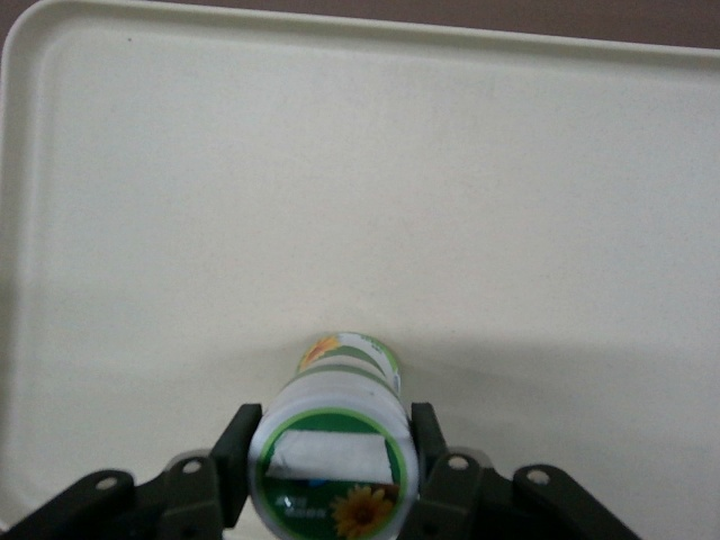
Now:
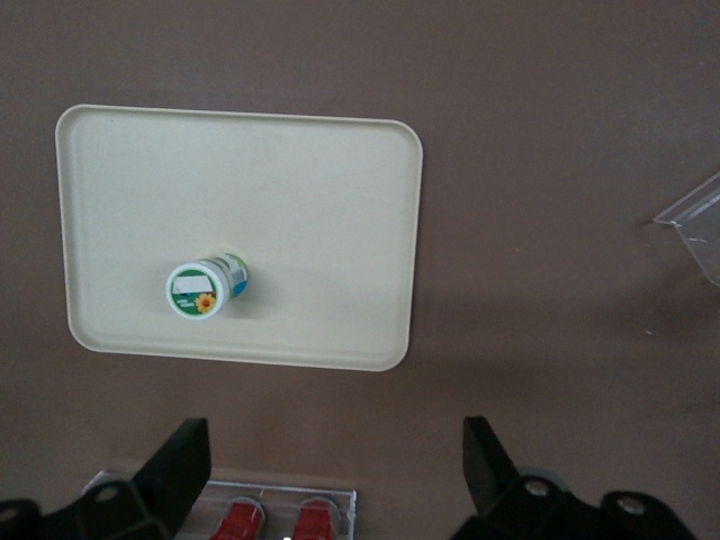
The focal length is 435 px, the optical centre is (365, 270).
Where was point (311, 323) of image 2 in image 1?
hidden
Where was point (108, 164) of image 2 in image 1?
[111, 130]
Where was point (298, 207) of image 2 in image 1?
[523, 240]
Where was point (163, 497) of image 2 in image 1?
on the gripper
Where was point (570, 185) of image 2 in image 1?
out of view
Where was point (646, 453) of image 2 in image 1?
out of view
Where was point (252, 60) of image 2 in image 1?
out of view
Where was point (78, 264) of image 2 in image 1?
[20, 341]
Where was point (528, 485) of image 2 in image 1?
on the gripper
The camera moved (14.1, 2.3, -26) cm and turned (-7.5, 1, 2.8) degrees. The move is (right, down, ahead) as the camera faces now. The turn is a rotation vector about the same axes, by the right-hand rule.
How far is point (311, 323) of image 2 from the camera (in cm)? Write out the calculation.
Match in image 1: hidden, so can't triangulate
Depth ≈ 48.6 cm
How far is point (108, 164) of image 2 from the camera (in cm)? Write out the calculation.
Match in image 1: (111, 130)
Lens distortion: small
With the camera's turn undone = (111, 130) rotated by (7.5, -1, -2.8) degrees = (79, 76)
Shift in y = 76 − 164 = -88 px
Pixels from centre = 76 − 270 = -194 px
Depth = (focal length × move down − pixels from centre × move ahead) ÷ shift = (435 × 2.3 − (-194) × (-26)) ÷ (-88) = (1000.5 − 5044) ÷ (-88) = -4043.5 ÷ (-88) = 45.9 cm
